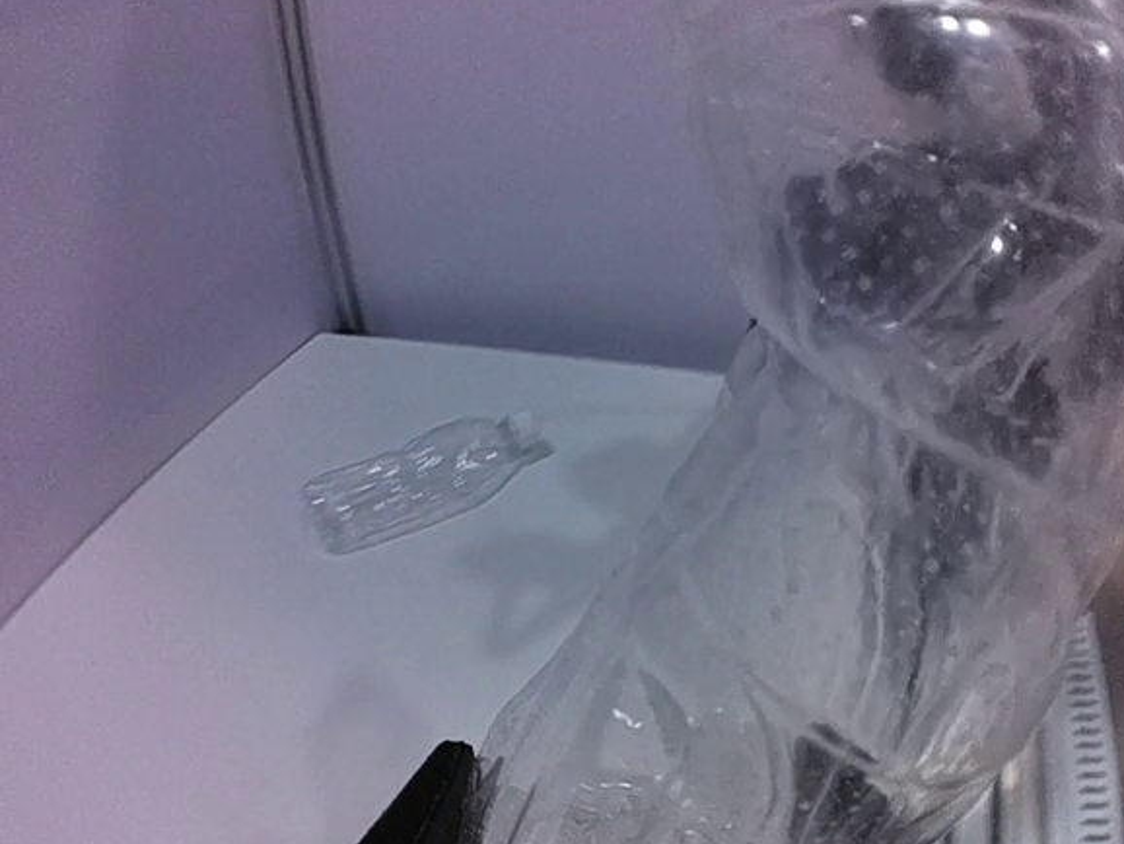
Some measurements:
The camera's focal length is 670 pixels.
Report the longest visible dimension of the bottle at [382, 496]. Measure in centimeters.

22 cm, roughly.

